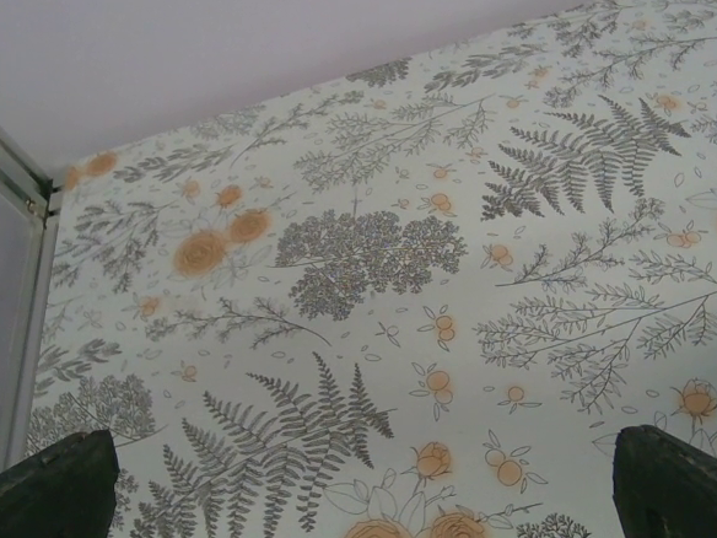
Tell me the distance from the camera to point (181, 98). Use mm.
470
For this image, is the camera closer to point (679, 264) or not, when compared with point (580, 132)?
yes
Distance from camera: which is greater, point (675, 73) or point (558, 382)?
point (675, 73)
